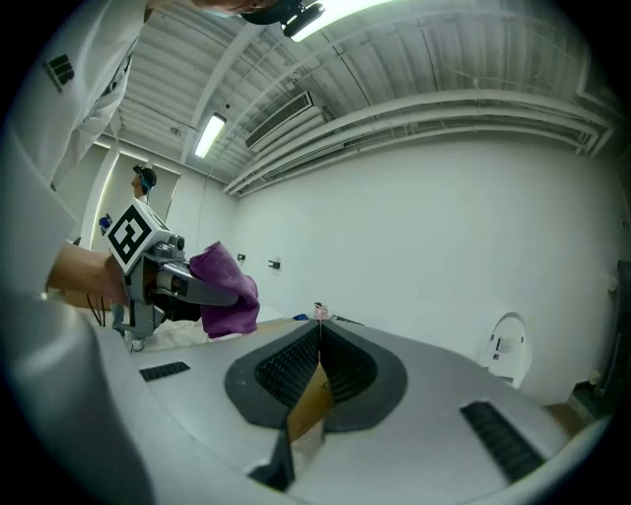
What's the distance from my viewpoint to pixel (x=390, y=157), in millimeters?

roughly 1362 millimeters

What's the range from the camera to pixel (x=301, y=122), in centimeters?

roughly 144.1 centimeters

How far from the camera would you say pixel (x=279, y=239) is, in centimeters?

roughly 221.0 centimeters

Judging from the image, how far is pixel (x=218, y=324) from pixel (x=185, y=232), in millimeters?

roughly 3888 millimeters

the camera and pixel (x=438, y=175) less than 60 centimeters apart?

no

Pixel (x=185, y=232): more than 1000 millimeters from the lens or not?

yes

